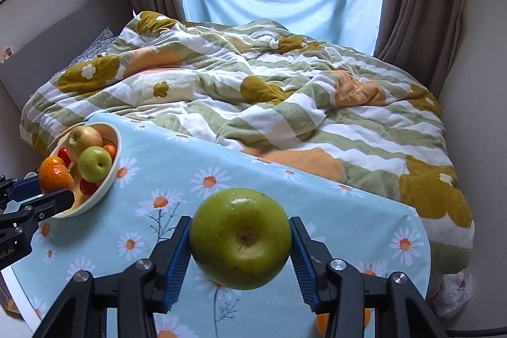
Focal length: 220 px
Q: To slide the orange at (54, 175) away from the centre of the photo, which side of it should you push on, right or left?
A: Right.
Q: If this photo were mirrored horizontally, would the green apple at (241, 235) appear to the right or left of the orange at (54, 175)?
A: Left.
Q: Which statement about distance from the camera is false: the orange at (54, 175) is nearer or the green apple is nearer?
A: The orange is nearer.
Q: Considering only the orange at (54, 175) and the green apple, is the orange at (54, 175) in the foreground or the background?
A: The background.
